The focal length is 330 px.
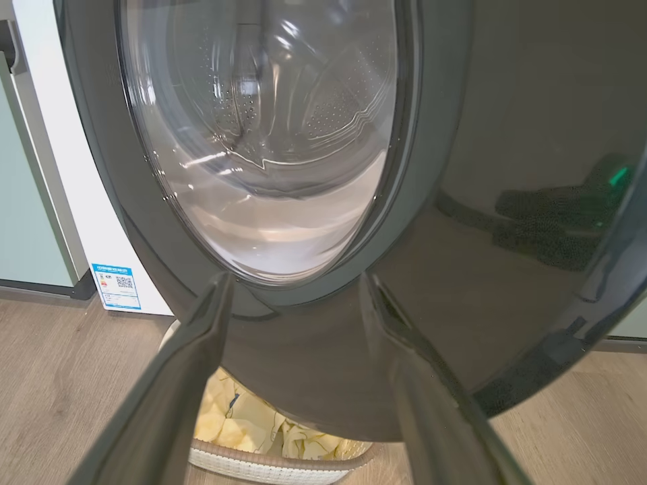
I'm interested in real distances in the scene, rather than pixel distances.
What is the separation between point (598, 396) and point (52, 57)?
1077 millimetres

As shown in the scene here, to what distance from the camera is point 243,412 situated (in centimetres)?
45.9

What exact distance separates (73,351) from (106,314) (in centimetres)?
8.9

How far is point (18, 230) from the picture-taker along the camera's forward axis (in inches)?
18.63

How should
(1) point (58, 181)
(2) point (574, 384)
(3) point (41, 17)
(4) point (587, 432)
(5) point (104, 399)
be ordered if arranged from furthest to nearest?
(2) point (574, 384) → (4) point (587, 432) → (5) point (104, 399) → (1) point (58, 181) → (3) point (41, 17)

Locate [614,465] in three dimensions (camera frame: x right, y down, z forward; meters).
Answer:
(0.504, 0.387, 0.579)

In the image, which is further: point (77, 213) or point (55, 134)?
point (77, 213)

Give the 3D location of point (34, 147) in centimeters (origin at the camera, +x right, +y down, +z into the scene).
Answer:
(-37.9, -12.5, 39.6)

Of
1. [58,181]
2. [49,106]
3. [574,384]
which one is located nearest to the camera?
[49,106]

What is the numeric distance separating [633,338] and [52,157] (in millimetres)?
1156

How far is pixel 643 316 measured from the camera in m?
0.692

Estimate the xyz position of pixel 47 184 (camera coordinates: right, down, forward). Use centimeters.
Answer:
(-38.9, -8.2, 42.9)

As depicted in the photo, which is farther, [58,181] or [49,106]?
[58,181]

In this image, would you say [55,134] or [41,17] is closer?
[41,17]

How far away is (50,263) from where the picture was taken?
20.52 inches

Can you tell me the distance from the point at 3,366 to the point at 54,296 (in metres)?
0.162

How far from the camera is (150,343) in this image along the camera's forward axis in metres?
0.594

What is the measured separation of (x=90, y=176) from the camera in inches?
16.82

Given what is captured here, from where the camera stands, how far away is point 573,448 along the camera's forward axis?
592 millimetres

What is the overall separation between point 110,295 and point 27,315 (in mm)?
198

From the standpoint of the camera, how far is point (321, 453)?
17.20 inches

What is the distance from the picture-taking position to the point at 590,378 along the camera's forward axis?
730 mm

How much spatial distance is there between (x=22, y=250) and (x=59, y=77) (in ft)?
1.058
